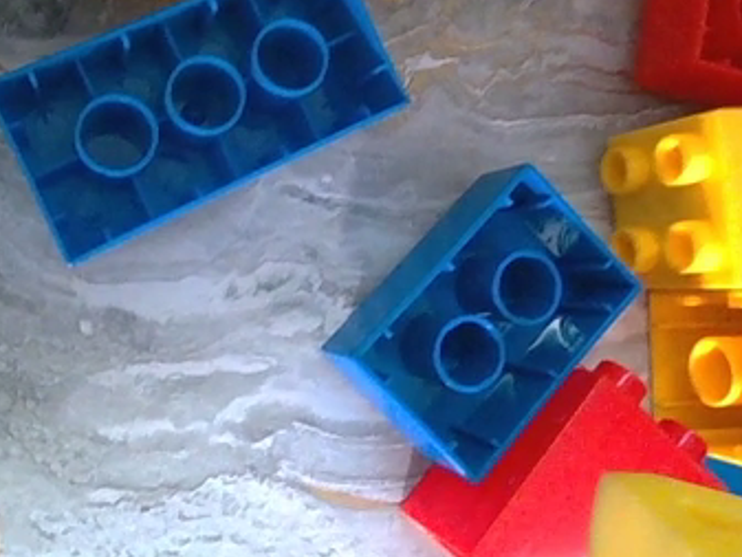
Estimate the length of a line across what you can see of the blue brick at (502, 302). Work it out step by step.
Physical size ≈ 4.9 cm
Opposite edges: (393, 421), (580, 219)
Size in the image = √((580 - 393)² + (421 - 219)²) = 275 px
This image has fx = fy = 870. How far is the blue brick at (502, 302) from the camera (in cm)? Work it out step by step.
Distance = focal length × physical size / size in the image = 870 × 4.9 / 275 = 15.5 cm
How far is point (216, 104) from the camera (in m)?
0.147
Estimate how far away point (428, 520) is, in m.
0.154
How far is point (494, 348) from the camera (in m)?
0.150
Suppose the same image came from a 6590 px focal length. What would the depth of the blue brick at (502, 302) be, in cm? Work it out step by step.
Distance = focal length × physical size / size in the image = 6590 × 4.9 / 275 = 117.4 cm
